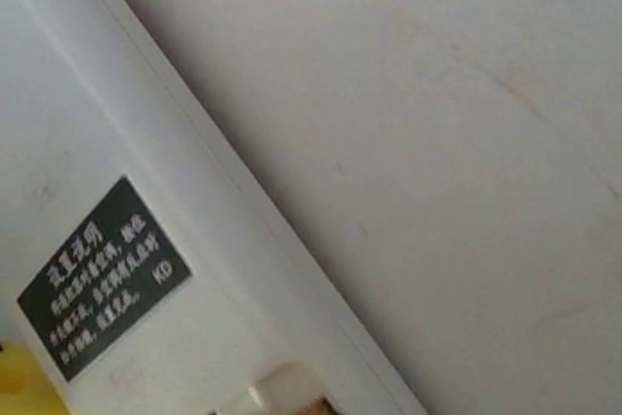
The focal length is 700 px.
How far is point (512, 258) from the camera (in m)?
0.087
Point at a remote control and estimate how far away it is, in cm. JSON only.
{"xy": [25, 79], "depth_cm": 10.9}
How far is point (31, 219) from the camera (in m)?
0.115
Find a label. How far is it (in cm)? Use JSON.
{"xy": [106, 276], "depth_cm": 10.6}
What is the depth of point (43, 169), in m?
0.111
